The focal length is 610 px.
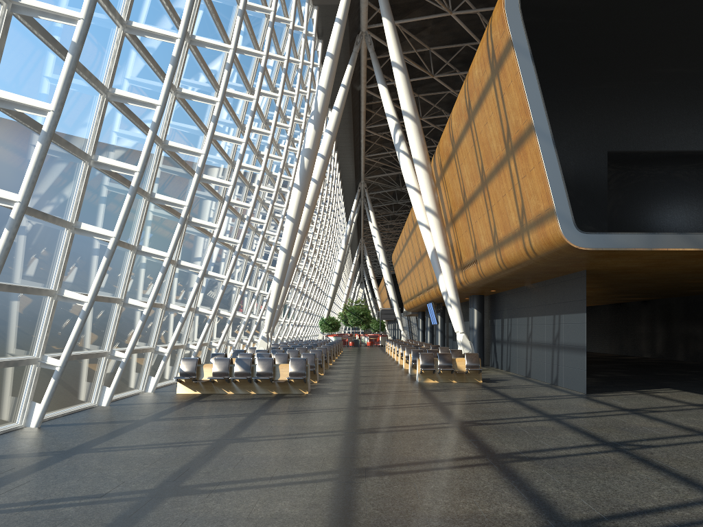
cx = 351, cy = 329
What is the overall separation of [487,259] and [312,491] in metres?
12.6

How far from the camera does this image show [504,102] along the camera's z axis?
1232 centimetres

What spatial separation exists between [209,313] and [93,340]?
6217mm

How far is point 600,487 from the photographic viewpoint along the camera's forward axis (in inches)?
238

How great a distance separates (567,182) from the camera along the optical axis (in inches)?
668

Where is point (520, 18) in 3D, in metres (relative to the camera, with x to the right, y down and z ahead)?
(3.10, -5.73, 11.14)

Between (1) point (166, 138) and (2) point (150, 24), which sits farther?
(1) point (166, 138)

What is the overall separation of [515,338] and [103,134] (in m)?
15.6

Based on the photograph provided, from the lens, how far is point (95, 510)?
5.30 m

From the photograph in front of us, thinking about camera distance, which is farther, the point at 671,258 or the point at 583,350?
the point at 583,350

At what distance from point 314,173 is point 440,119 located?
80.9ft

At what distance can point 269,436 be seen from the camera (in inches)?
351

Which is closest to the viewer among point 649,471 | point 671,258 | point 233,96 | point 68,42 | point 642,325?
point 649,471

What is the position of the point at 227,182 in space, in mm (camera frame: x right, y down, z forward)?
(-3103, -3665, 15155)

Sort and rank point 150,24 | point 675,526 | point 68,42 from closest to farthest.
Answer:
1. point 675,526
2. point 68,42
3. point 150,24

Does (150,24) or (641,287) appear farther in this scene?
(641,287)

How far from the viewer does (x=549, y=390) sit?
1556cm

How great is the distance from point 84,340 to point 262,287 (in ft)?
56.4

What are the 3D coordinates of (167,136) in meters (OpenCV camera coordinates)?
(-3.88, -4.07, 12.75)

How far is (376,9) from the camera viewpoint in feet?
91.9

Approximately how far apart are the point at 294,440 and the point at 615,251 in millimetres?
7028

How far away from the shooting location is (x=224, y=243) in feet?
63.0

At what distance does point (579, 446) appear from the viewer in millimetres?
8189
